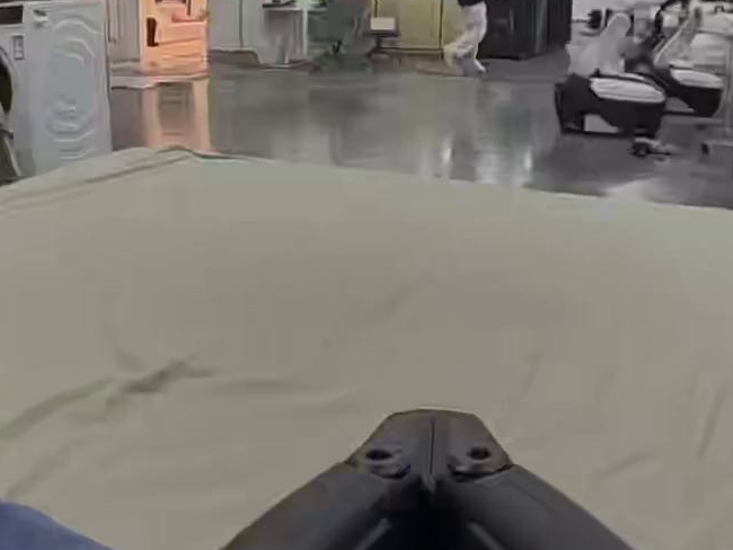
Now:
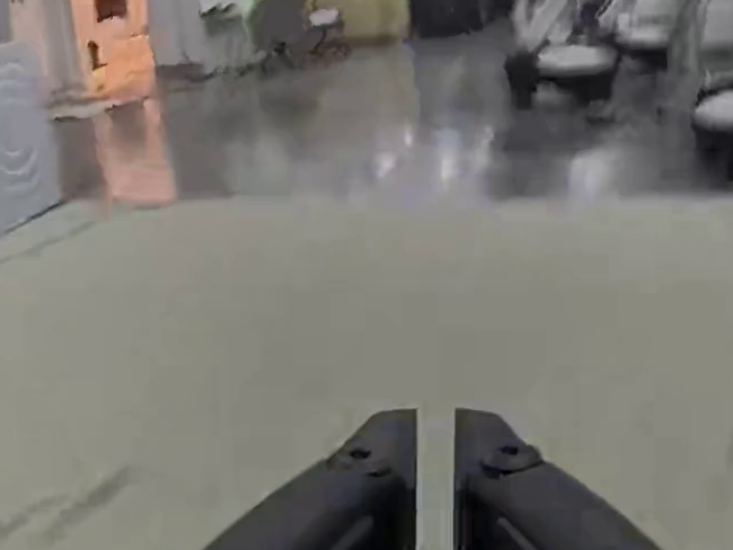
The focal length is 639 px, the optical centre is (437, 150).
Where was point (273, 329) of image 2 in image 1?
[330, 270]
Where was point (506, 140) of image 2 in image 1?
[550, 160]
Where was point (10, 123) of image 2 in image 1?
[70, 77]
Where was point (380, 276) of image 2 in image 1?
[435, 240]
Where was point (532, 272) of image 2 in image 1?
[580, 253]
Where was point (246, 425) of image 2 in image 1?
[301, 343]
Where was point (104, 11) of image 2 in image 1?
out of view
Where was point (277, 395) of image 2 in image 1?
[333, 322]
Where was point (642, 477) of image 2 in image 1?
[679, 424]
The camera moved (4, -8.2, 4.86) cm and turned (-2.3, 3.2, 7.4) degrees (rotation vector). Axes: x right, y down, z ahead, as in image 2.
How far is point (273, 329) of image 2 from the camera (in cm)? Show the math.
Match in image 1: (330, 270)
Lens distortion: too large to triangulate
Depth ~ 77.4 cm
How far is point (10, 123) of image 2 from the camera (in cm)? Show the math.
Match in image 1: (70, 77)
Lens distortion: too large to triangulate
Depth ~ 251.4 cm
